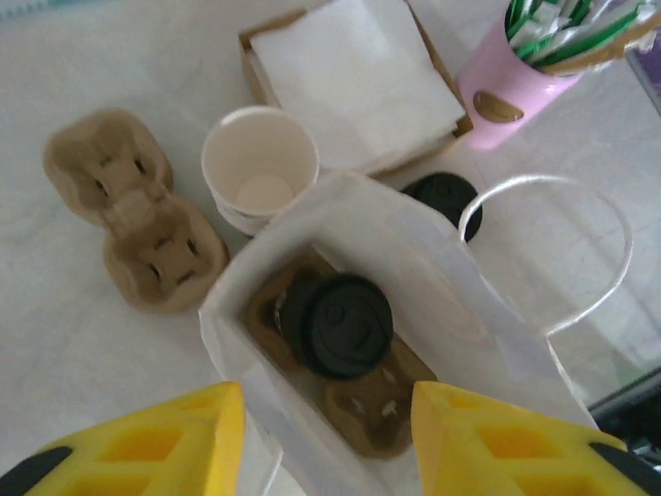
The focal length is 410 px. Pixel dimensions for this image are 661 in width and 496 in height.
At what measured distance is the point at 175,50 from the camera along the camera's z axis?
512mm

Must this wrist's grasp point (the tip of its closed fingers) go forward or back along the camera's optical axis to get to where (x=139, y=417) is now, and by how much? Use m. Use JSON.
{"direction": "back", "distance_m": 0.021}

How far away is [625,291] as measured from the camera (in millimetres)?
513

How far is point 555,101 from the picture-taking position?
55.7 centimetres

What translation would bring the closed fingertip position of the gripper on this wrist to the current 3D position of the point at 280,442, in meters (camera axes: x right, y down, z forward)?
(-0.023, 0.062, 0.110)

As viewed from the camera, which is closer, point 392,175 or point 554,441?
point 554,441

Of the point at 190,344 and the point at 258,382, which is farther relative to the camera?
the point at 190,344

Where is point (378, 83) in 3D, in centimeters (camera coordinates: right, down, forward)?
(6.5, -20.1, 49.0)

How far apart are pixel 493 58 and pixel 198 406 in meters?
0.438

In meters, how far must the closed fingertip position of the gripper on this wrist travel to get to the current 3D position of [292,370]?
0.336

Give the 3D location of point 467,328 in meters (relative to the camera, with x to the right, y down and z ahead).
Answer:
(0.102, 0.056, 0.289)

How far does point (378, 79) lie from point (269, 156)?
200 mm

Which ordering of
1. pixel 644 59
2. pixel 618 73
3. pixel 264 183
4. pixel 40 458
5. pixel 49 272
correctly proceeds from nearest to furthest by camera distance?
pixel 40 458 < pixel 264 183 < pixel 49 272 < pixel 618 73 < pixel 644 59

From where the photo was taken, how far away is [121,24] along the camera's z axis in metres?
0.511

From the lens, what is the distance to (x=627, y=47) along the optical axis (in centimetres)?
33.2

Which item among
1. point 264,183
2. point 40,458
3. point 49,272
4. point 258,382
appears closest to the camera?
point 40,458

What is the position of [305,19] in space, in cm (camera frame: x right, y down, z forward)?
(-2.3, -27.5, 48.0)

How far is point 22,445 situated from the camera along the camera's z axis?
40.9 cm

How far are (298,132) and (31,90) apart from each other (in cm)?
38.1

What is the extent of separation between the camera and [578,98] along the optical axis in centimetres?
56.2

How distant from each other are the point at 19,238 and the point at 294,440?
0.411 m

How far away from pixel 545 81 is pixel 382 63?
19.0 cm

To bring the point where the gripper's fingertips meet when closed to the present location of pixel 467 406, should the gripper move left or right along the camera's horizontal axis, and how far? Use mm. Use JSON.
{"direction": "right", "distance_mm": 26}

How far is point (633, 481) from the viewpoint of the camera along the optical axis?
0.054 metres

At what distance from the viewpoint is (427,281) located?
0.288 m

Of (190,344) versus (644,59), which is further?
(644,59)

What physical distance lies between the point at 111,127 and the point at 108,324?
0.691 ft
